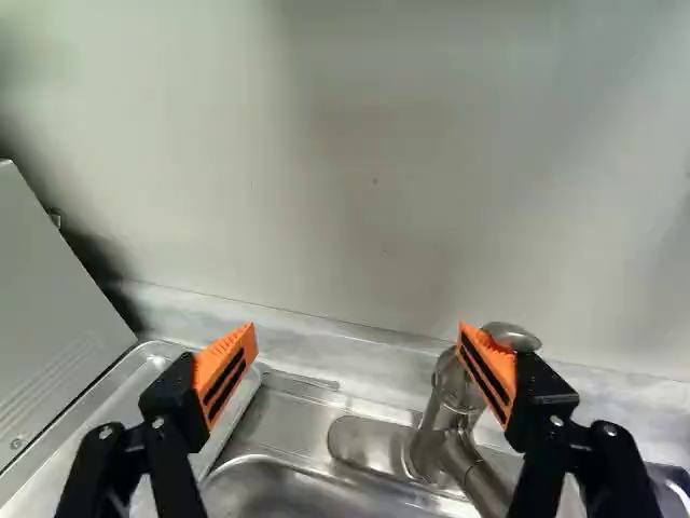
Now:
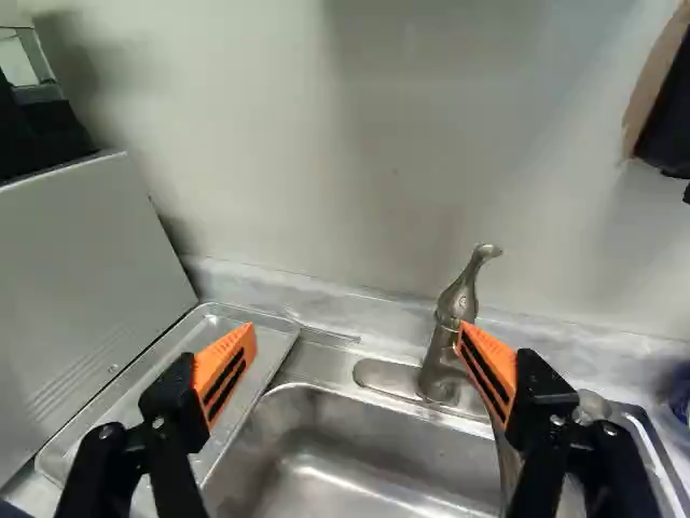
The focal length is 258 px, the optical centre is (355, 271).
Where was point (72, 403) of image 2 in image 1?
out of view
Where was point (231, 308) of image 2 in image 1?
[179, 347]
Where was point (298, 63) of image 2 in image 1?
[225, 21]
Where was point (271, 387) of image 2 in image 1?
[221, 461]
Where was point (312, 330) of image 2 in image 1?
[279, 374]
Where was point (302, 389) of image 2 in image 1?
[260, 462]
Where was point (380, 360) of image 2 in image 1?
[363, 418]
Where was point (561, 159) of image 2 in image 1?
[613, 161]
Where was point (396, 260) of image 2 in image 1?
[380, 292]
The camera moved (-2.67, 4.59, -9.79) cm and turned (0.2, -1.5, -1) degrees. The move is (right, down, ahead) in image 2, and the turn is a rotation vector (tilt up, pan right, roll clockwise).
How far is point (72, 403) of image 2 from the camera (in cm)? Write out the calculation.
Same point in image 1: out of view, so can't triangulate
Depth ≈ 34.4 cm
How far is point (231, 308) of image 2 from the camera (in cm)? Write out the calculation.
Same point in image 1: (179, 347)
Lens distortion: small
Without the rotation = (179, 347) rotated by (-0.2, 1.5, 1) degrees = (187, 344)
Shift in x = 187 − 231 = -44 px
Pixels from centre = 187 − 355 = -168 px
Depth = (focal length × move right − pixels from centre × move ahead) / shift = (258 × (-2.67) − (-168) × (-9.79)) / (-44) = (-688.86 − 1644.72) / (-44) = -2333.58 / (-44) = 53.0 cm
